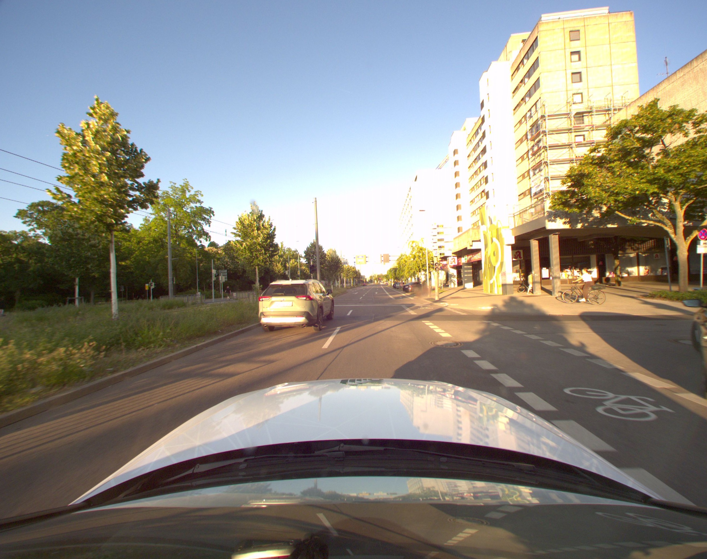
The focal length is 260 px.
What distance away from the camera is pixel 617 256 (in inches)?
1088

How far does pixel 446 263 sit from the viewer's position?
42.9 m

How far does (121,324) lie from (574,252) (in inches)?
1387

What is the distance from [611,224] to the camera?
16488 mm

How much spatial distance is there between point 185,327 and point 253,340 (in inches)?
72.4

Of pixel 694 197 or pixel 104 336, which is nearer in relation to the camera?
pixel 104 336

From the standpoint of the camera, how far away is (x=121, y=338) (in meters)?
6.35

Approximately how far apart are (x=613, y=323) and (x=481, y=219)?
19.8 meters

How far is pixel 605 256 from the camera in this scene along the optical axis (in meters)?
27.2

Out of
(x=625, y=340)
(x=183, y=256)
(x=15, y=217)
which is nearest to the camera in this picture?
(x=625, y=340)

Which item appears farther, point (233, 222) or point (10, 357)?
point (233, 222)

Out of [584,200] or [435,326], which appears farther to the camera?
[584,200]

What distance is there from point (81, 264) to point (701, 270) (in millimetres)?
48920

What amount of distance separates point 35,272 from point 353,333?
47.5 metres

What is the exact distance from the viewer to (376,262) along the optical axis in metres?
55.8

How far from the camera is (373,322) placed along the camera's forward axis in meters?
9.85

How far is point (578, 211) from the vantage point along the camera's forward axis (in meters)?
14.7

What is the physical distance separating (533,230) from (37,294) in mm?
59927

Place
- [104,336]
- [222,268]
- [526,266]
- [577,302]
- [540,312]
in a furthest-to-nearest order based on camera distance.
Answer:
[222,268]
[526,266]
[577,302]
[540,312]
[104,336]

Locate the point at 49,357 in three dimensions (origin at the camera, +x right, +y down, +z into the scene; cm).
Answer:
(-470, 120, 402)

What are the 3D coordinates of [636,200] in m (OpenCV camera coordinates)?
(15.25, -4.19, 14.53)

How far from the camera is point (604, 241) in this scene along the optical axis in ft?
78.1

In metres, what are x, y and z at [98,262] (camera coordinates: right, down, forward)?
(-17.92, -1.06, 18.20)
